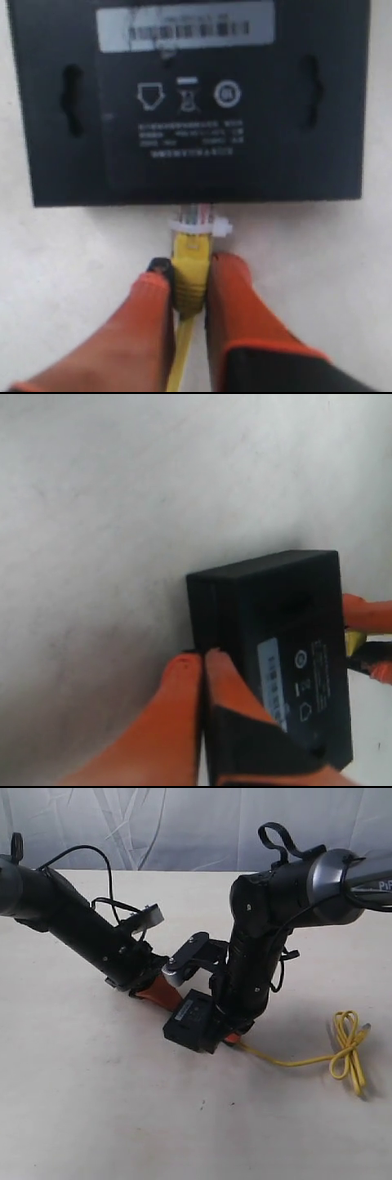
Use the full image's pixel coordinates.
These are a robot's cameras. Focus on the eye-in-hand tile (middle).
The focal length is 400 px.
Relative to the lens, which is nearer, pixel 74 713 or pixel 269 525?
pixel 74 713

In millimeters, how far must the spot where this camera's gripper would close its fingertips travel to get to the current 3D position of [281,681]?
24

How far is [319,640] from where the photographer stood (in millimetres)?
138

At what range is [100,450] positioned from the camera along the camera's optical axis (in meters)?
0.105

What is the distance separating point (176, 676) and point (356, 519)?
14.3cm

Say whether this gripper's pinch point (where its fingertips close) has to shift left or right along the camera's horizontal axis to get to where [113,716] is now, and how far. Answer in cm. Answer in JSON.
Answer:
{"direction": "left", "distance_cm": 2.5}

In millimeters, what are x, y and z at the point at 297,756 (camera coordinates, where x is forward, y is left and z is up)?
(70, -17, -28)

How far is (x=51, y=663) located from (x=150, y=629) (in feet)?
0.098

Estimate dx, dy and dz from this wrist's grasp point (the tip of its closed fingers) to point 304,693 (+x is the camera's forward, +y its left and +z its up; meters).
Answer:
(0.013, -0.033, -0.007)

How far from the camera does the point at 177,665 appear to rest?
4.12 inches

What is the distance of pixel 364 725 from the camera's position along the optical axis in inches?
8.49

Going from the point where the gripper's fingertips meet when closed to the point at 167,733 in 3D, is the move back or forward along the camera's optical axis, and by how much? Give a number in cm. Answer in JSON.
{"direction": "back", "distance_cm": 4.5}

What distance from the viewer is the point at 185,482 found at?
125mm

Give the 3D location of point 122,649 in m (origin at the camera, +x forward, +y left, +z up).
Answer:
(0.113, 0.021, -0.016)

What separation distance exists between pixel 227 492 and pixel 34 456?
2.57 inches

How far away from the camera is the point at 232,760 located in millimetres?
67

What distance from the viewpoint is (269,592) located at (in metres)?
0.119

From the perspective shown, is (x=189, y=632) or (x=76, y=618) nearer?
(x=76, y=618)

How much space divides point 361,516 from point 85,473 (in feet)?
0.492

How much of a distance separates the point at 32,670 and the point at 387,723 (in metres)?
0.211

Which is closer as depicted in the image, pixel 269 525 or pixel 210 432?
pixel 210 432

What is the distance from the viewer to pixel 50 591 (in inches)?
3.88

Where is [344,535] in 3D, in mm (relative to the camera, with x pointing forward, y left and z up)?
(192, -72, 26)

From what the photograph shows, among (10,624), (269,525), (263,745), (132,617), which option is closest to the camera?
(263,745)

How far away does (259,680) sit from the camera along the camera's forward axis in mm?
119

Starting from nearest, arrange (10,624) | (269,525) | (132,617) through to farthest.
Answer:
(10,624) < (132,617) < (269,525)
